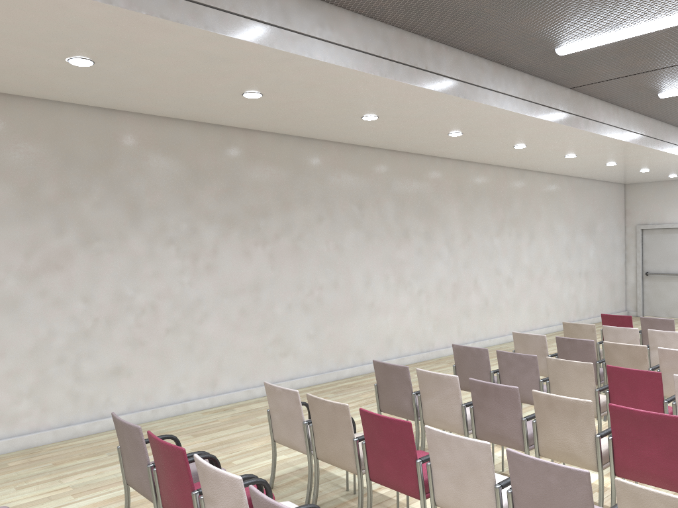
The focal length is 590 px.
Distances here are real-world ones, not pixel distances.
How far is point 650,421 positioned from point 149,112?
5.65 m

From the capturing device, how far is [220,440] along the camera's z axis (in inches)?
235

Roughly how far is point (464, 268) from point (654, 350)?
405cm

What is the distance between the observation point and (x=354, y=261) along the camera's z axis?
351 inches

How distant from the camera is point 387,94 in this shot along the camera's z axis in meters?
5.96

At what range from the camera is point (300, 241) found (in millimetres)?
8231

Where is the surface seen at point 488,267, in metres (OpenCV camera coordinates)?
(2.90, 0.25, 11.34)

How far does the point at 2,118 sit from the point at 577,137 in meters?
7.37

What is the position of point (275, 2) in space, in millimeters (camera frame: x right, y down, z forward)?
(-490, -1955, 4546)

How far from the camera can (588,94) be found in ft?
26.5

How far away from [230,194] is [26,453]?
3628 mm

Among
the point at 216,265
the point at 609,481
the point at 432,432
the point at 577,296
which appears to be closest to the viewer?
the point at 432,432

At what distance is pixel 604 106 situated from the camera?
8453 millimetres

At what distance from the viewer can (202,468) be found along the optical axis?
9.77 ft

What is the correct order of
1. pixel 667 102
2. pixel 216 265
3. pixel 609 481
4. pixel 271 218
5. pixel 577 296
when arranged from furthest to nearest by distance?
1. pixel 577 296
2. pixel 667 102
3. pixel 271 218
4. pixel 216 265
5. pixel 609 481

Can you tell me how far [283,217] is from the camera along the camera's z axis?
8.03 m

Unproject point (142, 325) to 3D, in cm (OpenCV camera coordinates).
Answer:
(-224, 81, 668)

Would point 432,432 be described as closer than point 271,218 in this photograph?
Yes

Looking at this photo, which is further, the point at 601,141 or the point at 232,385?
the point at 601,141

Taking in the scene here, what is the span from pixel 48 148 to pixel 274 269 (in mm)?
3124

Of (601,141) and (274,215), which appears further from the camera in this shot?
(601,141)

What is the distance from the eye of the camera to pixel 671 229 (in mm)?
14856

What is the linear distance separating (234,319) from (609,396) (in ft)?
14.5
